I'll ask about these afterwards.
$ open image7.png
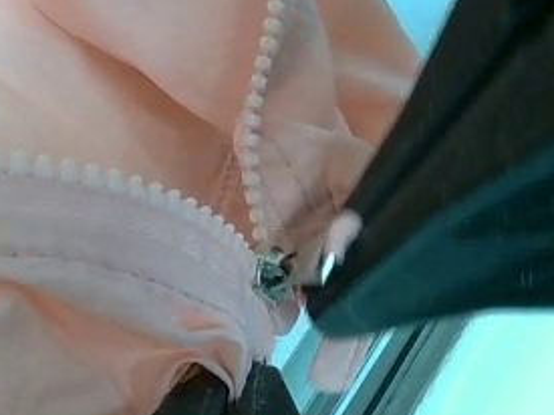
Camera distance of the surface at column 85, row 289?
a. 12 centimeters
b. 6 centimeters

a

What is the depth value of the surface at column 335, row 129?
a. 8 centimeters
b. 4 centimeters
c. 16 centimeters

c

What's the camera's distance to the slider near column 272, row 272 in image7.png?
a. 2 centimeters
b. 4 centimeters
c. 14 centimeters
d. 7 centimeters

c

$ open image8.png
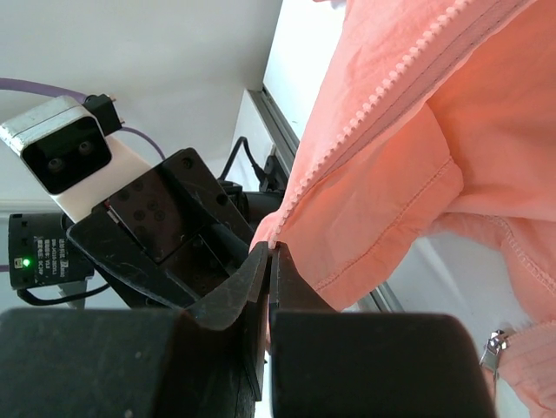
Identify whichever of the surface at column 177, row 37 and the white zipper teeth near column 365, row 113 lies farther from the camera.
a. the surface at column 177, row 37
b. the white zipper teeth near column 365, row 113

a

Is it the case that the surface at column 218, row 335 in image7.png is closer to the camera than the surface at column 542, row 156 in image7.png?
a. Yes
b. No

b

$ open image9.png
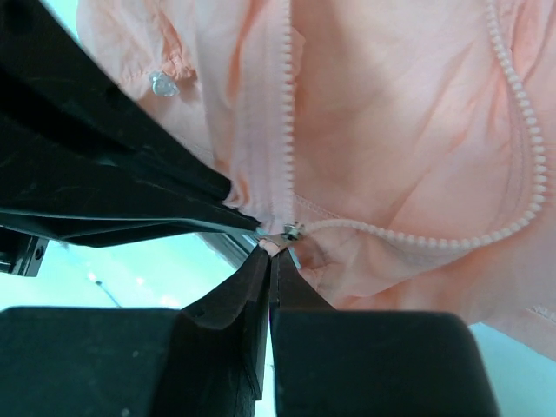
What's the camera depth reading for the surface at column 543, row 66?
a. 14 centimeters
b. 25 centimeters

a

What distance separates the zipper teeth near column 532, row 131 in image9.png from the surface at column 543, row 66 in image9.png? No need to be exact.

3 centimeters

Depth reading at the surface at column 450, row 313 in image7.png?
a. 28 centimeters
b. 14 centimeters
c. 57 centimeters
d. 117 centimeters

b

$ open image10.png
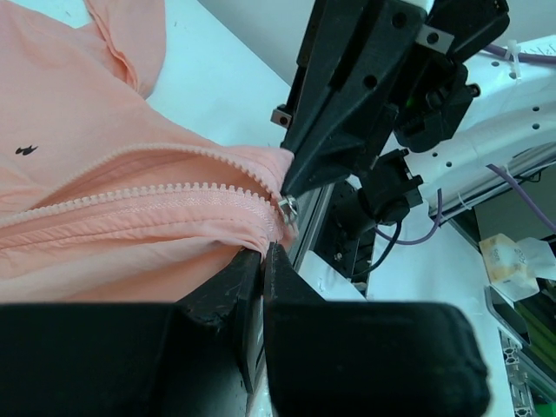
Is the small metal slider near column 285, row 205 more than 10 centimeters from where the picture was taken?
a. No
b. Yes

b

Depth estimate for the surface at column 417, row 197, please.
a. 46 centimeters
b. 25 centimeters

a

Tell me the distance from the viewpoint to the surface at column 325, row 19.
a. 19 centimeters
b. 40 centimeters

a

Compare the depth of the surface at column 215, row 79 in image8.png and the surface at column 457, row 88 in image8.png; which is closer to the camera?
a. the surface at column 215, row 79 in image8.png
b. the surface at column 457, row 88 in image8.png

b

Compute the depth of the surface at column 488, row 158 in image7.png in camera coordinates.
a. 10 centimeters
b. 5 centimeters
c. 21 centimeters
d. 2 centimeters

a

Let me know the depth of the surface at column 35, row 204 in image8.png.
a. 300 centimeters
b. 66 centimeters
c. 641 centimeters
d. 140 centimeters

b

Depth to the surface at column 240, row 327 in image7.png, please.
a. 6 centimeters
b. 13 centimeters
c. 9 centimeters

b

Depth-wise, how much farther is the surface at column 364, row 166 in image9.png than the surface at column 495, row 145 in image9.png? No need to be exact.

4 centimeters

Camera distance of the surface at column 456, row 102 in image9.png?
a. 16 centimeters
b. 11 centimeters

a

